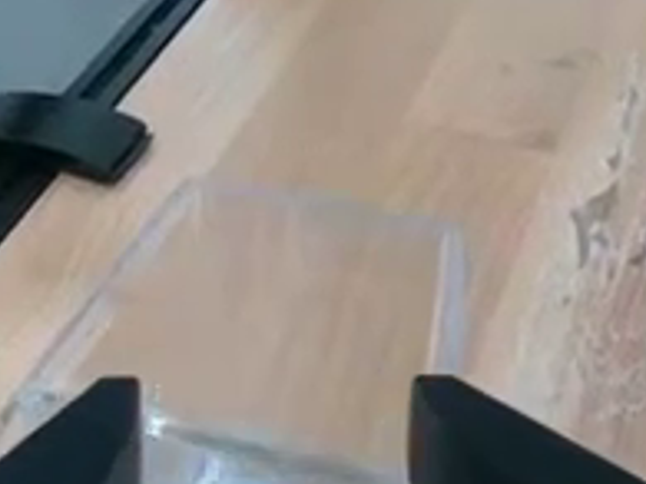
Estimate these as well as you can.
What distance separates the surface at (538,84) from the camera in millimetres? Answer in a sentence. From the lens, the surface at (538,84) is about 357 millimetres away.
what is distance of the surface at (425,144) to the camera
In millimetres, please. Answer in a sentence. As far as I can tell, the surface at (425,144) is 335 millimetres from the camera.
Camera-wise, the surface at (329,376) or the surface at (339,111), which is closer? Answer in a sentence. Weighing the surface at (329,376) against the surface at (339,111) for camera distance, the nearer is the surface at (329,376).
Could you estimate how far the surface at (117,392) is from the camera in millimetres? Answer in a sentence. The camera sees the surface at (117,392) at a depth of 98 millimetres.
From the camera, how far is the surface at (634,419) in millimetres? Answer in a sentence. The range from the camera to the surface at (634,419) is 262 millimetres.
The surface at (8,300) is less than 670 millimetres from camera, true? Yes
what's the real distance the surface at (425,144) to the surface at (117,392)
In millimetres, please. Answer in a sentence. The surface at (117,392) lies at a distance from the surface at (425,144) of about 245 millimetres.
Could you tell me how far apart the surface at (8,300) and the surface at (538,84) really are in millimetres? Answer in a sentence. A string stretched from the surface at (8,300) to the surface at (538,84) would measure 182 millimetres.
